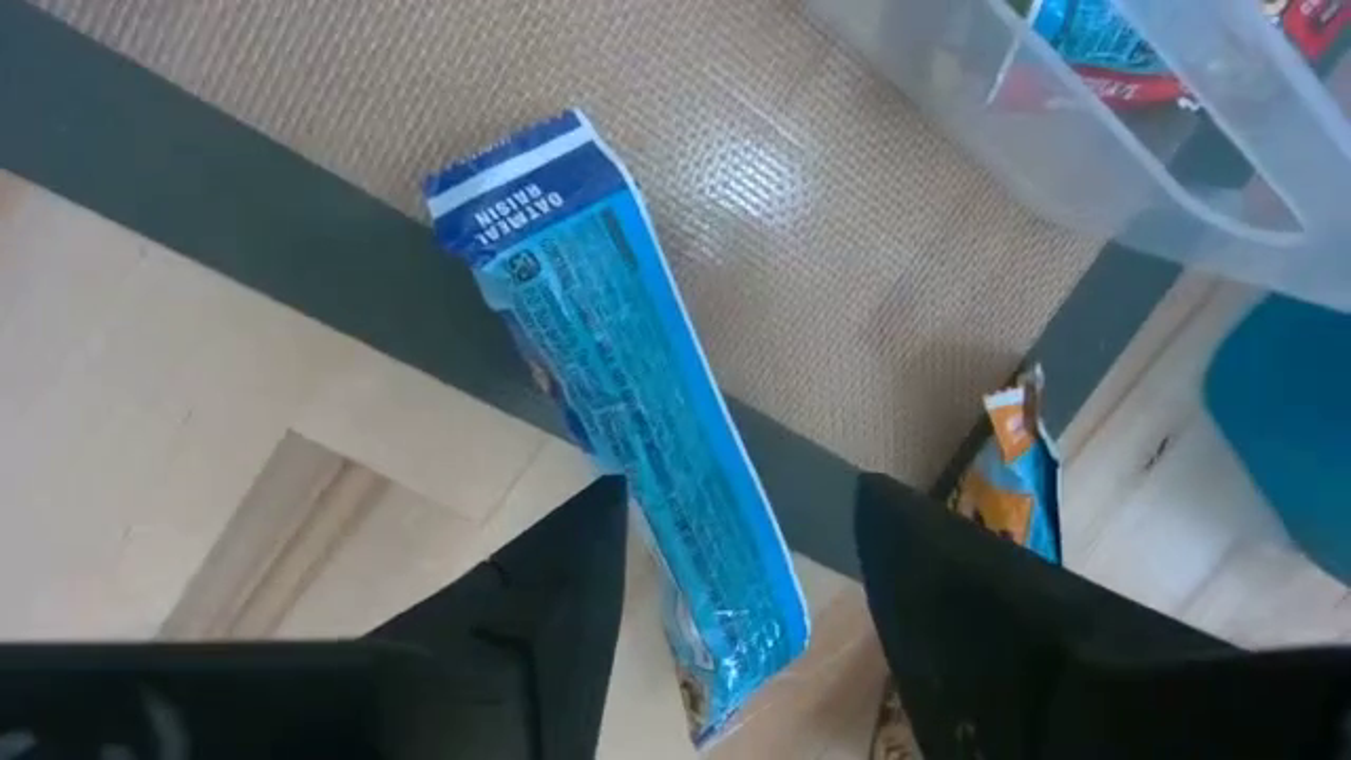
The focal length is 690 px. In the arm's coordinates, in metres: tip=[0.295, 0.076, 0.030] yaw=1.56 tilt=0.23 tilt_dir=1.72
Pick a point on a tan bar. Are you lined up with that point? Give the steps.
Tan bar: pixel (1003, 454)
Spot straight below the gripper: (712, 450)
Offset right in the picture ≈ 0.067 m
Offset up in the picture ≈ -0.009 m
Picture right, in the arm's axes = (cos(yaw), sin(yaw)) = (cos(1.56), sin(1.56)) = (0.011, 1.000)
Picture up, in the arm's axes = (-sin(yaw), cos(yaw)) = (-1.000, 0.011)
Move = offset right × picture right + offset up × picture up = 0.067 × (0.011, 1.000) + (-0.009) × (-1.000, 0.011) = (0.010, 0.067) m
New position = tip + move = (0.295, 0.076) + (0.010, 0.067) = (0.305, 0.143) m
Distance to move = √(0.010² + 0.067²) = 0.068 m
Lined up (within 0.02 m)? 0.068 ≥ 0.02, so no
